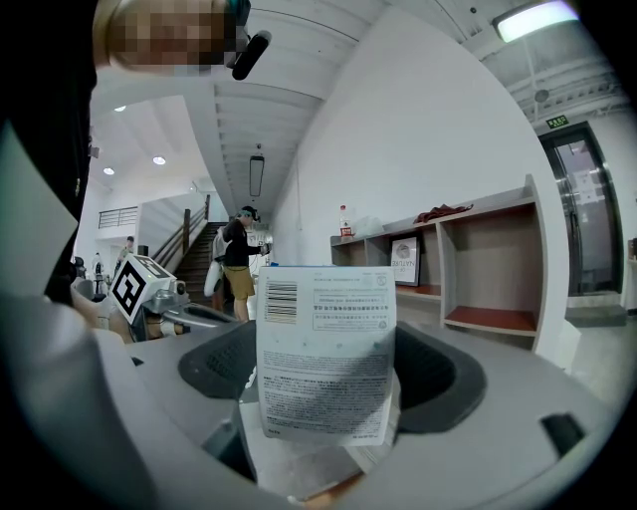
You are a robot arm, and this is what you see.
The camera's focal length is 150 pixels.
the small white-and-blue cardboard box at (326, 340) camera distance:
7.8 cm
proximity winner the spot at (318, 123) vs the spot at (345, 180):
The spot at (345, 180)
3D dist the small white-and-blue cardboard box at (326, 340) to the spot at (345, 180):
106.4 cm
